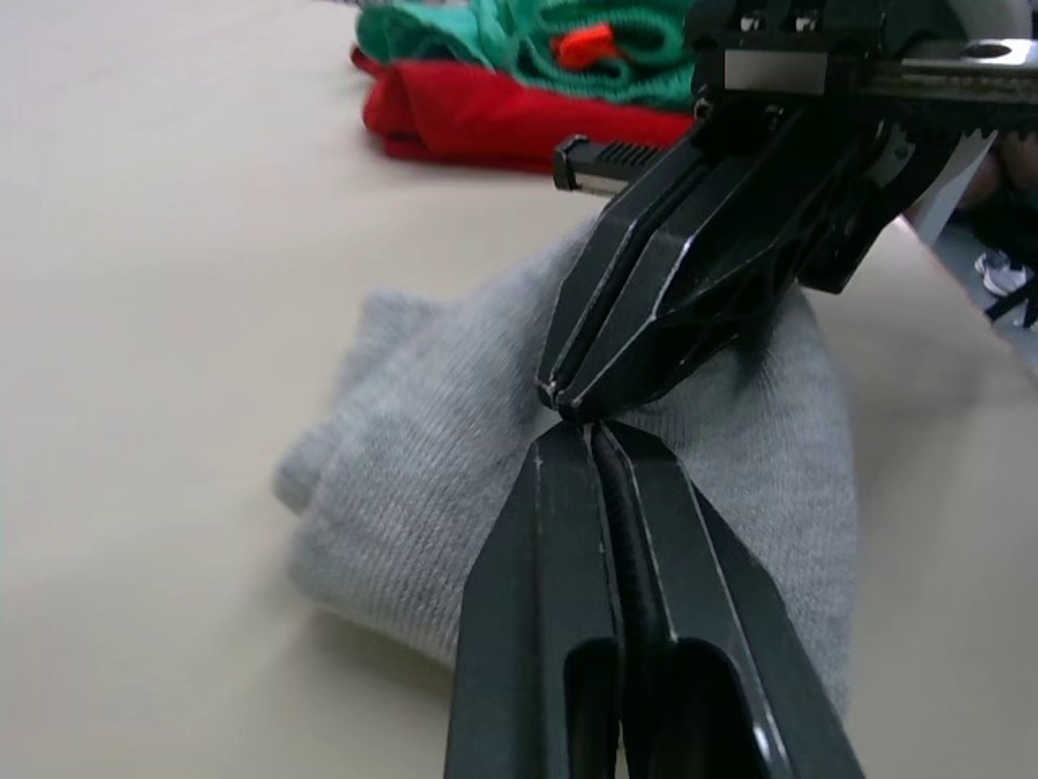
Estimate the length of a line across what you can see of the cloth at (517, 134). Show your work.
Actual size ≈ 3.3 cm
Opposite edges: (513, 167), (523, 87)
Apparent size = √((523 - 513)² + (167 - 87)²) = 81 px
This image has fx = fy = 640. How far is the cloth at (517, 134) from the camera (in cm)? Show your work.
Distance from the camera = focal length × actual size / apparent size = 640 × 3.3 / 81 = 26.1 cm
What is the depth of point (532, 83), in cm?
31.2
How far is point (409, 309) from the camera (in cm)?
16.0
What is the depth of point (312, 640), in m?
0.103
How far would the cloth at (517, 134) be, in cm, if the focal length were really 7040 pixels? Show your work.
Distance from the camera = focal length × actual size / apparent size = 7040 × 3.3 / 81 = 286.8 cm
